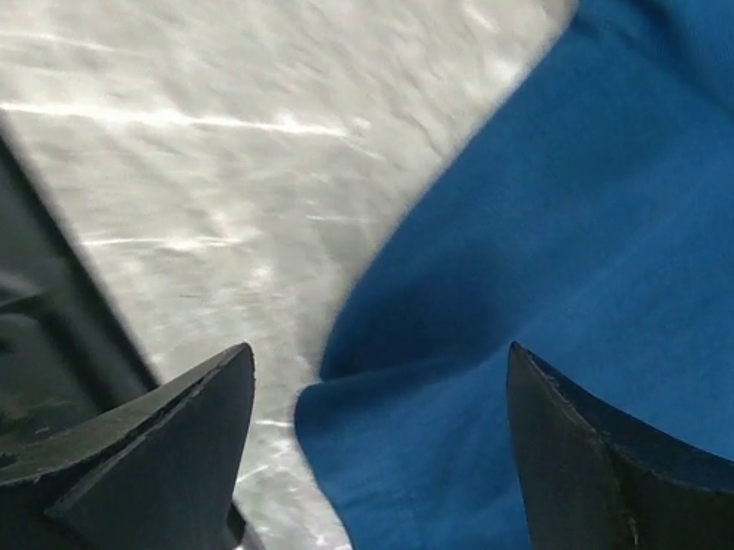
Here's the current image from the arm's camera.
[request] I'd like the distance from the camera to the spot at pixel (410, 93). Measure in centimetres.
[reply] roughly 14.7 cm
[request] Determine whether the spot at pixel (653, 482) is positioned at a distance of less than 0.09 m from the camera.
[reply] yes
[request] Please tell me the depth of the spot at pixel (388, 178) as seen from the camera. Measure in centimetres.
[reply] roughly 15.7 cm
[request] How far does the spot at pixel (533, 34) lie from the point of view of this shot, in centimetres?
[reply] roughly 13.8 cm
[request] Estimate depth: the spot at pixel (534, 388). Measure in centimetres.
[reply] roughly 11.3 cm
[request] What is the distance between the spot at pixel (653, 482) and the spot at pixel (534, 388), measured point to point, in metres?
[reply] roughly 0.051 m
